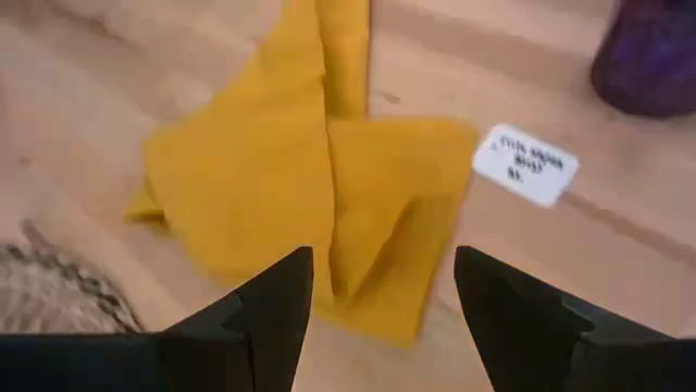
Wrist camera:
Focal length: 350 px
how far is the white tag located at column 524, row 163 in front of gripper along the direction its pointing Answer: 0.097 m
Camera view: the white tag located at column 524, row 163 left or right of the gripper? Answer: right
